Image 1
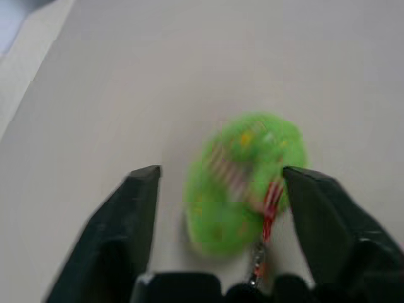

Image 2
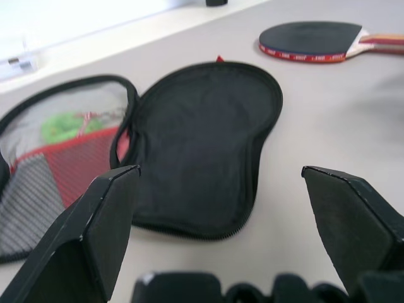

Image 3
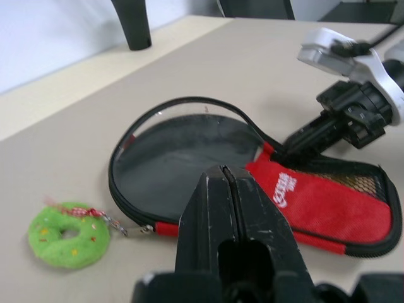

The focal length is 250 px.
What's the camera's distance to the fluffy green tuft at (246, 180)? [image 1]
4.8 inches
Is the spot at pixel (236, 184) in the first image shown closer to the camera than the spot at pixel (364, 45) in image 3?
Yes
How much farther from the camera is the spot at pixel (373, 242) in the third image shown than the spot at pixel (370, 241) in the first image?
4.7 inches
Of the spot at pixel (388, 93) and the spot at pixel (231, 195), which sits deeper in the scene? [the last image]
The spot at pixel (388, 93)
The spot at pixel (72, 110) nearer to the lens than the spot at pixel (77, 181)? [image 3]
No
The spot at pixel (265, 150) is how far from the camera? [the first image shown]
4.7 inches
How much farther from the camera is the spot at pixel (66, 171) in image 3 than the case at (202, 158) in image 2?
3.4 inches
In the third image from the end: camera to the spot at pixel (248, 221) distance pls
4.6 inches
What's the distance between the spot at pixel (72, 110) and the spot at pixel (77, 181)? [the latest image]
7.7 inches
